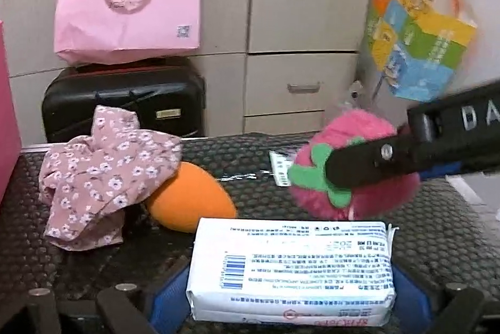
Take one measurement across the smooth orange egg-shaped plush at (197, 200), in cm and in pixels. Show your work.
True size ≈ 3.8 cm
Edges: (172, 229), (216, 180)
Apparent size = √((216 − 172)² + (229 − 180)²) = 66 px
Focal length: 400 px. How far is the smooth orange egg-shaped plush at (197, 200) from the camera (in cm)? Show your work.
Distance from the camera = focal length × true size ÷ apparent size = 400 × 3.8 ÷ 66 = 23.0 cm
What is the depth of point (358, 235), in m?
0.15
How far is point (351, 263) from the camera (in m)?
0.14
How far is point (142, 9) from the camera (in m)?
0.74
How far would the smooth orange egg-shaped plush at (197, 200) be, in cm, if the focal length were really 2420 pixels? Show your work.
Distance from the camera = focal length × true size ÷ apparent size = 2420 × 3.8 ÷ 66 = 139.3 cm
